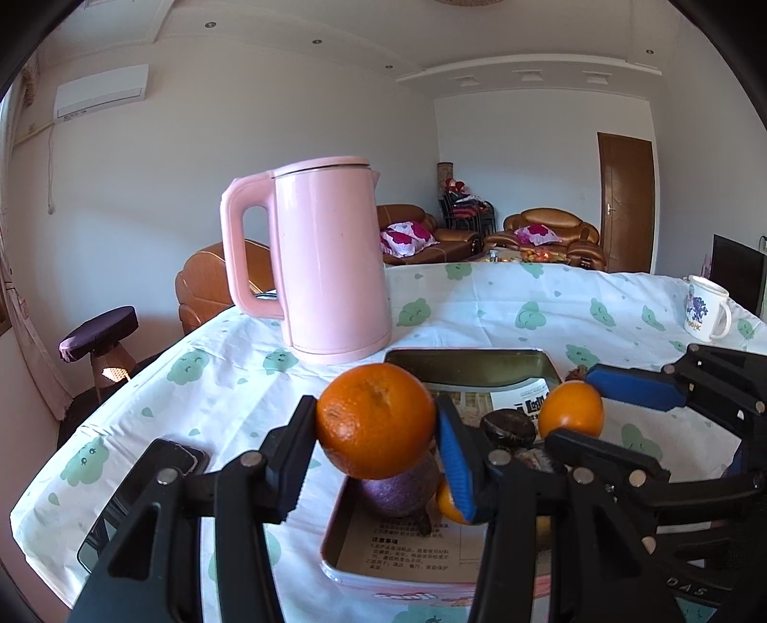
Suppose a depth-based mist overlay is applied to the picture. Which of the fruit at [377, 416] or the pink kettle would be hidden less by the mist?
The fruit.
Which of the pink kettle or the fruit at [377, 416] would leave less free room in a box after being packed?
The pink kettle.
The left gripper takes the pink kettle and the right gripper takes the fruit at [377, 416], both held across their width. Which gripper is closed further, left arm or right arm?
Right arm.
